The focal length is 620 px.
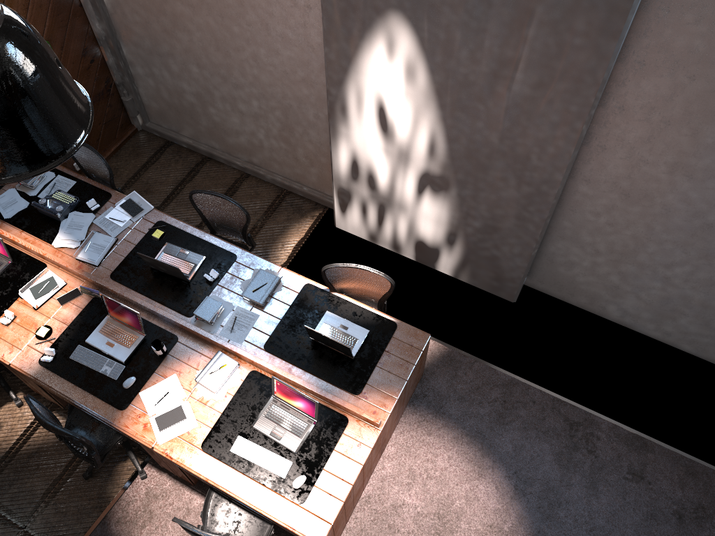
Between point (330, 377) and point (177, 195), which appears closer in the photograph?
point (330, 377)

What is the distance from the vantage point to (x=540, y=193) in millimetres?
4489

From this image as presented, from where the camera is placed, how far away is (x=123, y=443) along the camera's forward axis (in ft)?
16.5

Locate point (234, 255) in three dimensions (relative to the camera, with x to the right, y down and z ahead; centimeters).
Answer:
(-105, -11, 526)

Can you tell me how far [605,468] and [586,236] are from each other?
1882mm

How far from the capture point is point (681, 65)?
3625 millimetres

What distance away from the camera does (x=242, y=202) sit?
6.53 metres

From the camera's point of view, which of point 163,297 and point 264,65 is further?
point 264,65

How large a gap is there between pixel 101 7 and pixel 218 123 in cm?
148

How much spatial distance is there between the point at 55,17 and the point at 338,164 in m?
2.93

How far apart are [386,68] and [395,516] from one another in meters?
3.35

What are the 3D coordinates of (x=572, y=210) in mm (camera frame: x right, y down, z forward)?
(1712, -458, 4921)

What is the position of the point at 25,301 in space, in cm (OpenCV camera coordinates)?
(-270, 27, 503)

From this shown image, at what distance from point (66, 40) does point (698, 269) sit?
587 cm

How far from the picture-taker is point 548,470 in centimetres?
499

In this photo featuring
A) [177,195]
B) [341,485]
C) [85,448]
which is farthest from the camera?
[177,195]

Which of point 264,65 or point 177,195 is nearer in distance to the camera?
point 264,65

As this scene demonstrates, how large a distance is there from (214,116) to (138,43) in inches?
38.0

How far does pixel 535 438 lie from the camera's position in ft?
16.8

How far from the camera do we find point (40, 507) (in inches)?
192

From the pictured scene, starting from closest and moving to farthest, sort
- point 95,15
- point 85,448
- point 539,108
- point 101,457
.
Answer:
point 539,108 < point 85,448 < point 101,457 < point 95,15

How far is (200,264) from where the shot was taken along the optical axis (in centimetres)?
519

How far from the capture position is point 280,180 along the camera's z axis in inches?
258
